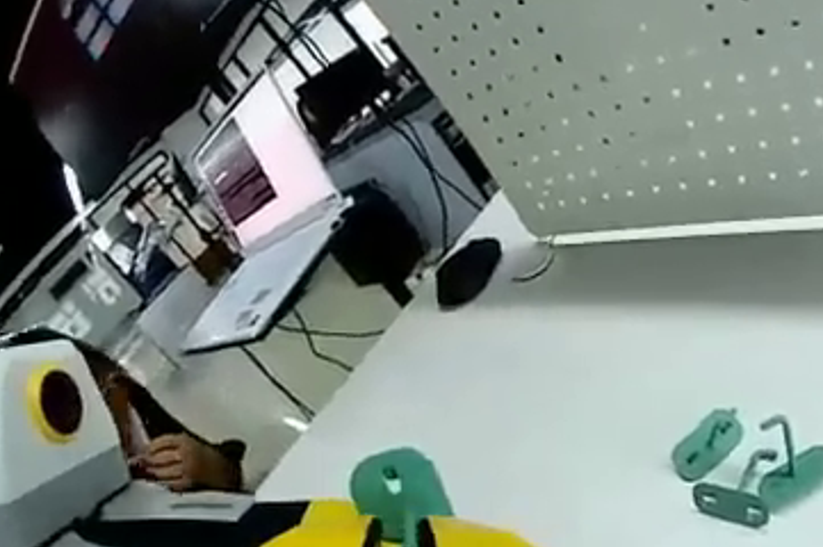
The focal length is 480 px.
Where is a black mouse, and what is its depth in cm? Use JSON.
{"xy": [463, 276], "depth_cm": 53.7}
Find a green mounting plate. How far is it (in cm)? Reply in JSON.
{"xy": [716, 436], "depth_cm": 21.3}
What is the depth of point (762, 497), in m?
0.167
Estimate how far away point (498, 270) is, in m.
0.527
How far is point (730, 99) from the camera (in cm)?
24.6
